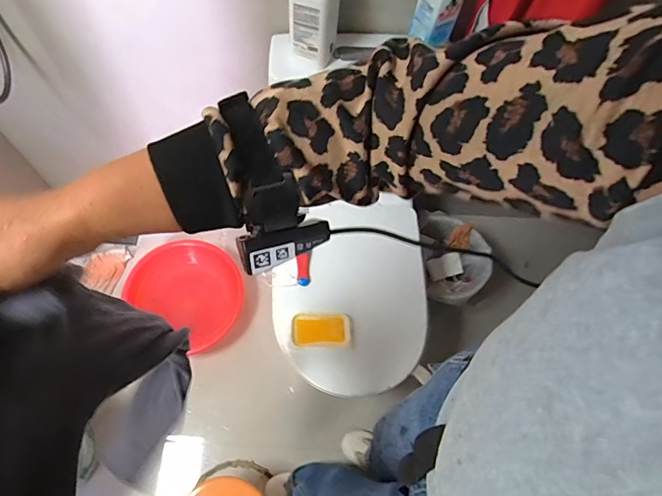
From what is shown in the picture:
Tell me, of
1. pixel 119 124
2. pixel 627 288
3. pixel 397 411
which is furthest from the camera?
pixel 119 124

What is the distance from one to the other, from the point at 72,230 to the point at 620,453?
29.1 centimetres

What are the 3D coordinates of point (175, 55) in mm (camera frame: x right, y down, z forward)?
(-392, -482, 1034)

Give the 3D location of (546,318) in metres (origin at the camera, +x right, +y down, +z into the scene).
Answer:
(0.104, 0.035, 0.222)

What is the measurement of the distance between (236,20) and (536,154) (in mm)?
919

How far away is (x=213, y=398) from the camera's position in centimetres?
124.0

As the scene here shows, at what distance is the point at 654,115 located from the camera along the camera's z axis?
182mm

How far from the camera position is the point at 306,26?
77.7 cm

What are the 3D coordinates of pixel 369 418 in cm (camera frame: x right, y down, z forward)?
(10.7, 50.1, 127.5)

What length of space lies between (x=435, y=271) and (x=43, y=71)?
45.99 inches

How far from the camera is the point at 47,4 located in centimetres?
84.9

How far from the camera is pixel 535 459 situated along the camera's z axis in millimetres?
220

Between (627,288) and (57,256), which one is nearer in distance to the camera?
(627,288)

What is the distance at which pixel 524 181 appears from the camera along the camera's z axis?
232 millimetres

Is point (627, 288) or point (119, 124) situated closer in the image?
point (627, 288)

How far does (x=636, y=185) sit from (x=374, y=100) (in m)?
0.141

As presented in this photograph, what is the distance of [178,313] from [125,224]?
1.036 metres

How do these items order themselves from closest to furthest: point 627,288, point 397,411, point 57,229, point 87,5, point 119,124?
point 627,288 < point 57,229 < point 397,411 < point 87,5 < point 119,124

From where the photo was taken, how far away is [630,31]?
192 mm

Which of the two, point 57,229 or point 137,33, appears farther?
point 137,33

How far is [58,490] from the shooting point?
308mm

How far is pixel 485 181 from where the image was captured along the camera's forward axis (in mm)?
251

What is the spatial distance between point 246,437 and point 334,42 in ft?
3.534
